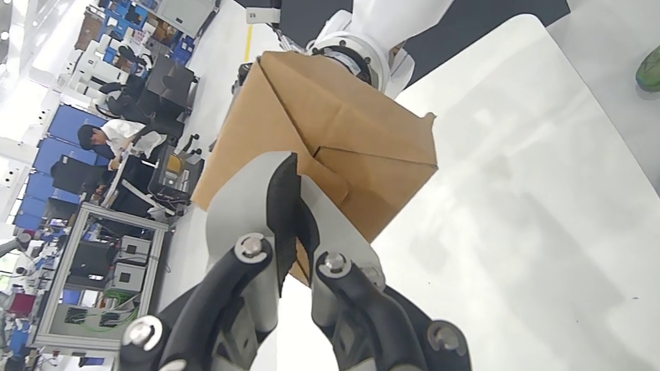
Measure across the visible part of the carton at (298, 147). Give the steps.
Actual span: about 9.9 cm
Endpoints: (227, 117), (413, 196)
Span in pixels = sqrt((413 - 227)^2 + (196 - 117)^2) = 202 px
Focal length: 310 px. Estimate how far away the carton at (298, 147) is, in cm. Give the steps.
Distance = focal length * actual span / span in pixels = 310 * 9.9 / 202 = 15.2 cm
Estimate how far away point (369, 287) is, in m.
0.08
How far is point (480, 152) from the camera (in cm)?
42.5
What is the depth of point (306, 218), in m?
0.11
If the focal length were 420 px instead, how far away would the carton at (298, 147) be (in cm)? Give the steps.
Distance = focal length * actual span / span in pixels = 420 * 9.9 / 202 = 20.6 cm
